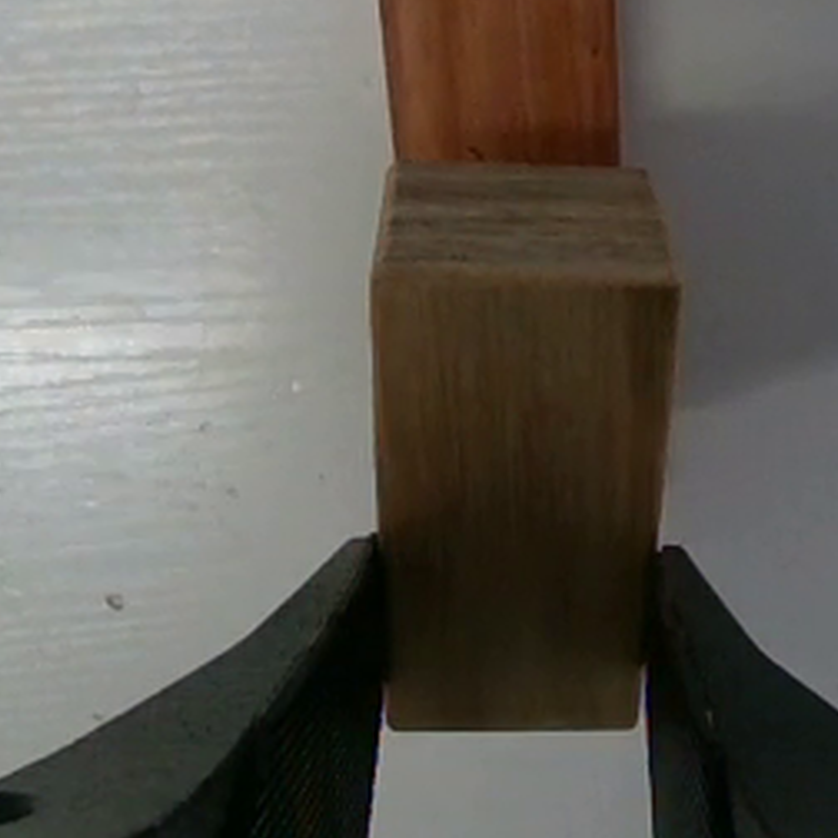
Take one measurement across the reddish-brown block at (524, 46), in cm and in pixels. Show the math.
Actual size ≈ 3.0 cm
Edges: (384, 46), (620, 46)
Apparent size = 620 − 384 = 236 px
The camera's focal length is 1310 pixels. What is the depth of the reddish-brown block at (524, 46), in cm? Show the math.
Distance from the camera = focal length × actual size / apparent size = 1310 × 3.0 / 236 = 16.7 cm
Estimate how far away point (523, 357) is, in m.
0.126
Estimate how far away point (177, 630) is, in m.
0.211
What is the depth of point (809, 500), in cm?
20.9
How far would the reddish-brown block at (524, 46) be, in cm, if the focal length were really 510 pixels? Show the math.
Distance from the camera = focal length × actual size / apparent size = 510 × 3.0 / 236 = 6.5 cm
